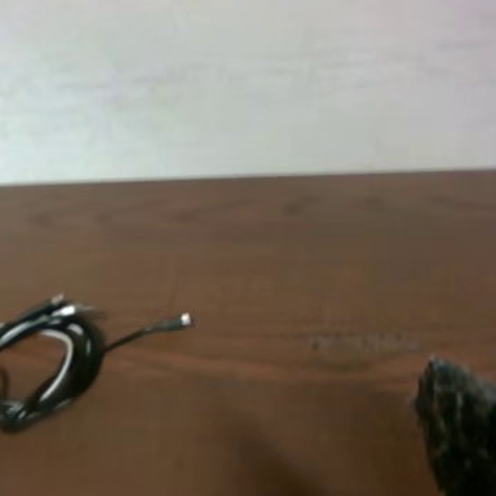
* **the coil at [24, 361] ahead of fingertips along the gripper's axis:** 23.8 centimeters.
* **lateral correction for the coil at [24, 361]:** Left.
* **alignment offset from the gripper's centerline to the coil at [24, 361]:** Left by 14.1 centimeters, down by 18.2 centimeters.
